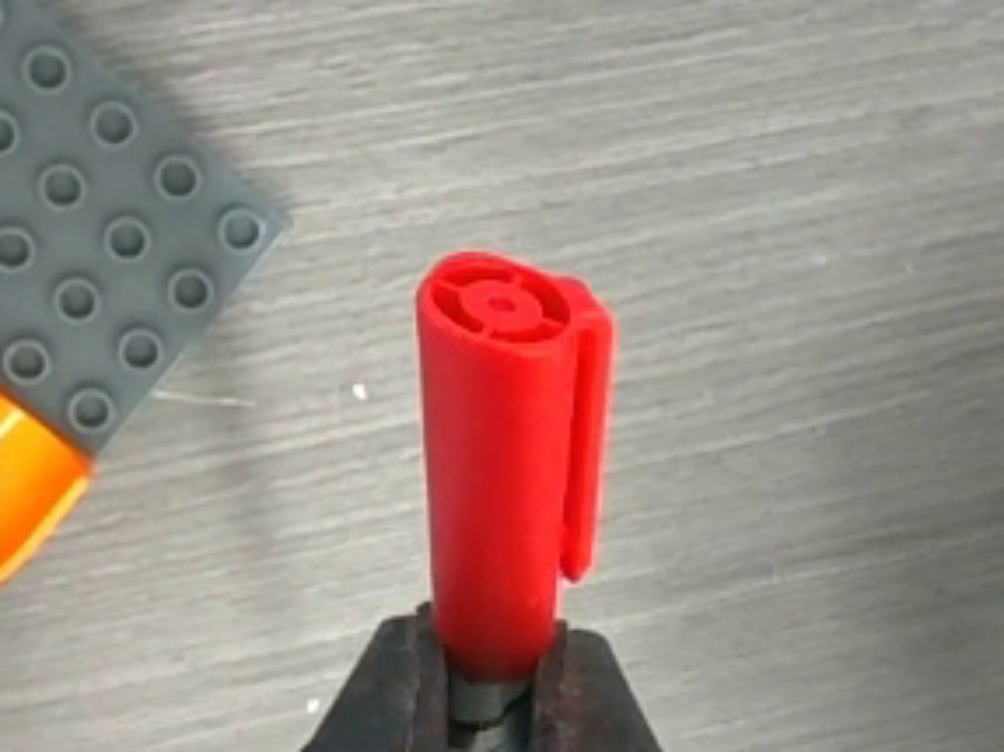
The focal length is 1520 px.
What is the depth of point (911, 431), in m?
0.357
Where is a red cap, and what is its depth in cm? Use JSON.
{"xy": [512, 323], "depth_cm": 11.1}
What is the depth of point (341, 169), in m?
0.320
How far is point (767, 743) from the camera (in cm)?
36.9
